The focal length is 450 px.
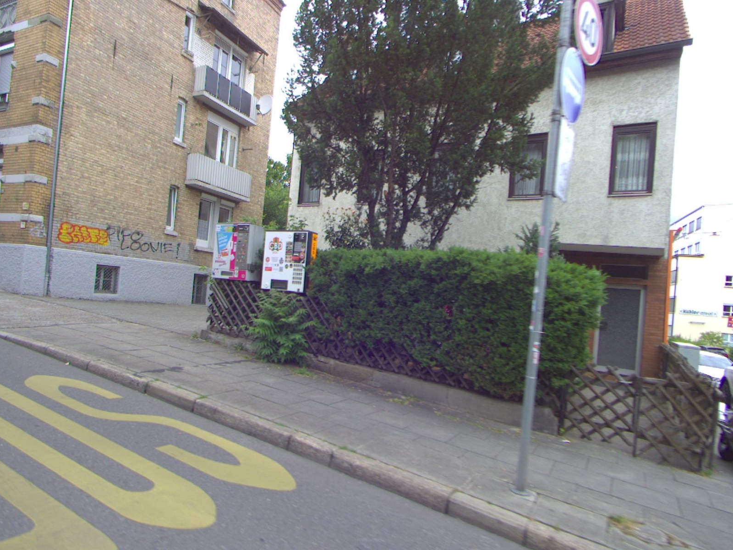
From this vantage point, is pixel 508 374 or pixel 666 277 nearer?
pixel 508 374

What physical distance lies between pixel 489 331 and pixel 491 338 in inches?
5.4

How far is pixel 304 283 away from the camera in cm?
769

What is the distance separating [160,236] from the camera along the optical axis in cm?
1620

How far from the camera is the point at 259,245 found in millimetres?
8506

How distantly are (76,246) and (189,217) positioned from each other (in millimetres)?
4519

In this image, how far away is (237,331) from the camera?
8.31 meters

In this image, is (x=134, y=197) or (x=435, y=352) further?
(x=134, y=197)

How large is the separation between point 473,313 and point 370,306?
5.15 feet

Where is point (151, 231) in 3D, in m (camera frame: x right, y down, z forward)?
(-7.63, -1.48, 15.85)

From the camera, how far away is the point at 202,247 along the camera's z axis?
18092 millimetres

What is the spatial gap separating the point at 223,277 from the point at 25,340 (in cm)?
324

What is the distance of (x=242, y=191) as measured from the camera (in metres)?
19.2

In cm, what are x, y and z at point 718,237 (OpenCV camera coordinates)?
(4423, -455, 5829)

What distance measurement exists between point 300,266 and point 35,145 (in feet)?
32.3

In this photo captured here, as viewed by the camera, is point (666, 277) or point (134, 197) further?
point (134, 197)

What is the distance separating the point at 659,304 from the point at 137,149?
51.6 ft

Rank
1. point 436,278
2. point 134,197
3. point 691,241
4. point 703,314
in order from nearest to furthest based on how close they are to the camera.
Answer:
point 436,278
point 134,197
point 703,314
point 691,241

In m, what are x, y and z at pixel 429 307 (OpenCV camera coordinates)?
(0.87, 0.44, 6.26)

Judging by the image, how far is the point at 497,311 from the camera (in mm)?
5768

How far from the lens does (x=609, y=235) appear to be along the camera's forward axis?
34.2ft

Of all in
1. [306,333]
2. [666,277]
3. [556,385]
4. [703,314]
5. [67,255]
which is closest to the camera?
[556,385]

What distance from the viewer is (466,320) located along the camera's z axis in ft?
19.8
